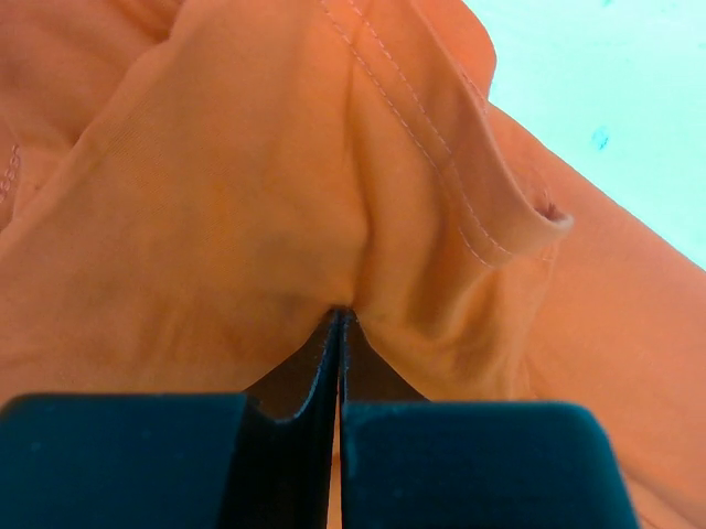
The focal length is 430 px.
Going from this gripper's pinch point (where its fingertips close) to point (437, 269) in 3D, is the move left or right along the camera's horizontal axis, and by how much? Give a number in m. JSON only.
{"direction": "right", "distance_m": 0.034}

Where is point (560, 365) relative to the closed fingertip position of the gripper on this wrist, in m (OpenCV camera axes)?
(0.083, 0.012, 0.010)

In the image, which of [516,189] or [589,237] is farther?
[589,237]

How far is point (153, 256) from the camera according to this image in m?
0.130

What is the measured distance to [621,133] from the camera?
0.503 feet

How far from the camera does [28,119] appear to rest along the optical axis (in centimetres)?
11.9

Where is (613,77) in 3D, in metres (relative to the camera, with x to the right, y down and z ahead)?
(0.088, -0.066, 0.147)

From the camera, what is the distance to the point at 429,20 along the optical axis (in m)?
0.128

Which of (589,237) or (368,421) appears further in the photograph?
(589,237)

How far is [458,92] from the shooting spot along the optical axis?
0.130m

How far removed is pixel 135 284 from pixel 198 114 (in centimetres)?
5.5

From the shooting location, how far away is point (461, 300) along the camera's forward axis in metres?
0.142

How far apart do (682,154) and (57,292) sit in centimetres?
22.0

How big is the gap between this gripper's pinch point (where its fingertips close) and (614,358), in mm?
107

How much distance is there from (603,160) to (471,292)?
7.1cm

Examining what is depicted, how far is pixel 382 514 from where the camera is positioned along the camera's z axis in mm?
29

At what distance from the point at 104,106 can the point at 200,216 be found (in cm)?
4.0

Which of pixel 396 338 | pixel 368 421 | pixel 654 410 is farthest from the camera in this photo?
pixel 654 410

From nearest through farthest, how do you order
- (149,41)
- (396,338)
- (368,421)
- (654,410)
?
1. (368,421)
2. (149,41)
3. (396,338)
4. (654,410)

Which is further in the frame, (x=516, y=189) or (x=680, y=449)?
(x=680, y=449)

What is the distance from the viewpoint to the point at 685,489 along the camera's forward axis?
0.176 m

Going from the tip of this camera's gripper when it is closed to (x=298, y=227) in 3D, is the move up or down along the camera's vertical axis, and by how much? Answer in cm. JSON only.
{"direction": "up", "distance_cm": 3.7}

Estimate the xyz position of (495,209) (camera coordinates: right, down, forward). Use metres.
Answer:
(0.043, -0.018, 0.135)

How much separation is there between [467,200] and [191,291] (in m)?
0.092

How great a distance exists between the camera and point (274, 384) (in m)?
0.085

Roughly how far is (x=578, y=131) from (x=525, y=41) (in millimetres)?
36

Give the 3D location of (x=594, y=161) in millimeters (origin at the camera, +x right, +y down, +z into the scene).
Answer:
(85, -39, 154)
